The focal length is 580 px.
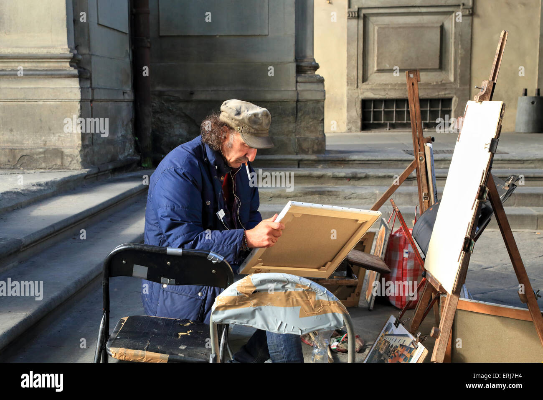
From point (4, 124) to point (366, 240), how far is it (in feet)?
11.9

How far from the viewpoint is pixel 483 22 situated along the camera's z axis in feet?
41.3

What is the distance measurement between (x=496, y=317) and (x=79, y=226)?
10.5 feet

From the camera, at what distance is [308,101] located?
719 cm

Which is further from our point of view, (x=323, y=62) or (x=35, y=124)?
(x=323, y=62)

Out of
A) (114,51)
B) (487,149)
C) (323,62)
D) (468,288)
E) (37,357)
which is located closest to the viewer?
(487,149)

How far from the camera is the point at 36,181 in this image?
4.93 m

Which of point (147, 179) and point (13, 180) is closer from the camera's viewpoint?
point (13, 180)

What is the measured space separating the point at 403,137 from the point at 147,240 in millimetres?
8846

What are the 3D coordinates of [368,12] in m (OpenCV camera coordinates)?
(2.12, -4.11, 12.77)

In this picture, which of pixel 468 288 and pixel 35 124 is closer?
pixel 468 288

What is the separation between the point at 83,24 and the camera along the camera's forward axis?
219 inches

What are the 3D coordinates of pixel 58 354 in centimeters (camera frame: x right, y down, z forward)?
(-107, 77, 293)

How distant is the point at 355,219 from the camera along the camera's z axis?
2.54 m

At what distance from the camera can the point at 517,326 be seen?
2.55m

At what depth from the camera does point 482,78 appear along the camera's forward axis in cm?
1270

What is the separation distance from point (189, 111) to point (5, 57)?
2.42 m

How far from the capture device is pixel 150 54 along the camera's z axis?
7.18 metres

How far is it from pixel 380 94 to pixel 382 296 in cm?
971

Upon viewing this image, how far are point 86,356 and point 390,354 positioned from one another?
1499 millimetres

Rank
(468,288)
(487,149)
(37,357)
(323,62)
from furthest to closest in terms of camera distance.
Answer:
(323,62) → (468,288) → (37,357) → (487,149)

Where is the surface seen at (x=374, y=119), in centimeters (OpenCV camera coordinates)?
(234, -183, 1319)

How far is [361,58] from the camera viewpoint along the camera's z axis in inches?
506
